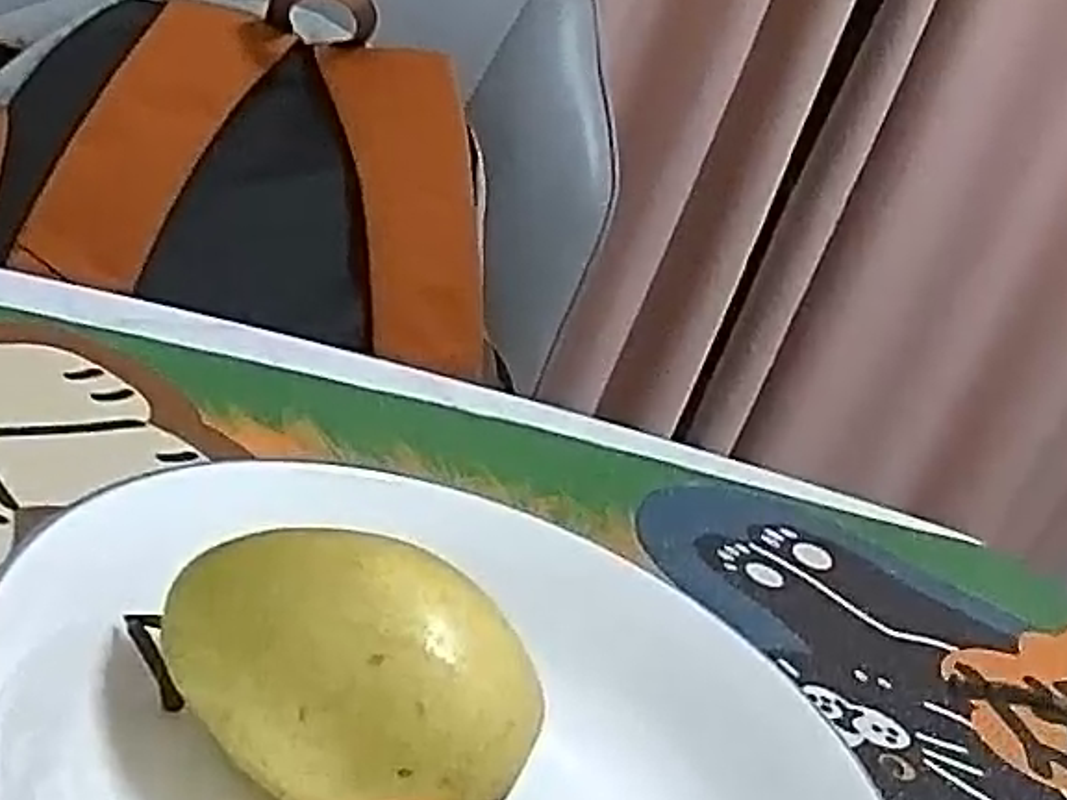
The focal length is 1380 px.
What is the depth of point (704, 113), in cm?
151.3
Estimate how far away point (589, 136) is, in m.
0.80
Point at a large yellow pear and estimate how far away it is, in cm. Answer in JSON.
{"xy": [352, 675], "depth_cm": 26.1}
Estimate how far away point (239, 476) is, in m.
0.33
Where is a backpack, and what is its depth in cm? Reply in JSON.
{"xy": [239, 165], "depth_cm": 71.5}
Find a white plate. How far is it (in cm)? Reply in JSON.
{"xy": [702, 791], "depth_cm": 33.0}
